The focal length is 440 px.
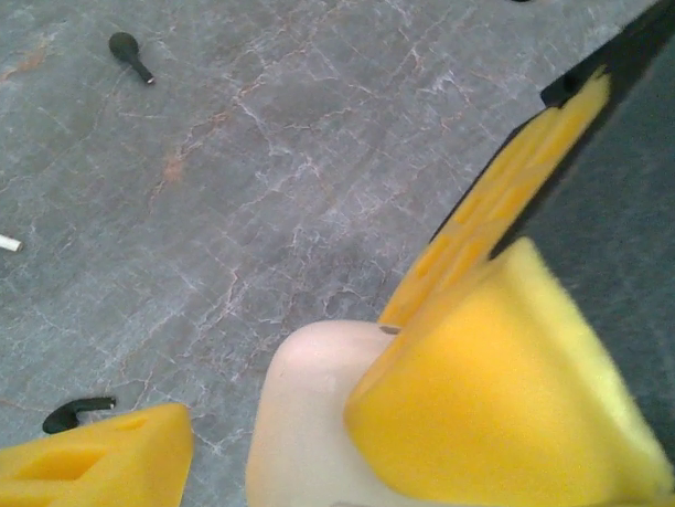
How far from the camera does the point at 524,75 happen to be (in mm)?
351

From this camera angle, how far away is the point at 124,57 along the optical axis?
10.23 inches

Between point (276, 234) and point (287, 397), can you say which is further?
point (276, 234)

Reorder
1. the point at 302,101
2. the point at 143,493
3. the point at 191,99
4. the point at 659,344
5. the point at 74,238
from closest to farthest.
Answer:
the point at 659,344 < the point at 143,493 < the point at 74,238 < the point at 191,99 < the point at 302,101

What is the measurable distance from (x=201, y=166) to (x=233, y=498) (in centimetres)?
19.4

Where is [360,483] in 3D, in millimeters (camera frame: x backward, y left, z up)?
(-73, -4, -39)

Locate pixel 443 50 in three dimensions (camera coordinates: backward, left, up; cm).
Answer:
(-33.3, -8.2, 15.7)

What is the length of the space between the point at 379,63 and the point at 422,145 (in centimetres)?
6.8

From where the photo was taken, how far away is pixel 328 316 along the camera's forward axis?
27.3 centimetres

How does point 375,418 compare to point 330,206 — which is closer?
point 375,418

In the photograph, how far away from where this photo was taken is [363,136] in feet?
0.99

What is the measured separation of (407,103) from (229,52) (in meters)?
0.13

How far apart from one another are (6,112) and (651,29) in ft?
0.98

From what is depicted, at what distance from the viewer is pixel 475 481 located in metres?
0.06

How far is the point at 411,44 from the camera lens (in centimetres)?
32.5

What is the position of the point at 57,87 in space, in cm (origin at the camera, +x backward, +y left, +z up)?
(-25.1, 16.4, 9.7)

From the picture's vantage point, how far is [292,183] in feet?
0.92

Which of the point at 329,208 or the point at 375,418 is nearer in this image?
the point at 375,418

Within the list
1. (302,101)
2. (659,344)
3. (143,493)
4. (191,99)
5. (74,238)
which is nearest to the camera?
(659,344)

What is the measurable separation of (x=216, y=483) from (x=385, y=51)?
30.4cm

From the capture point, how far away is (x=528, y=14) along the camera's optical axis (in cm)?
36.4

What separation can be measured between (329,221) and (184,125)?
0.11 meters

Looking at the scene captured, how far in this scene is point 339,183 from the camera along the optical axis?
0.29m
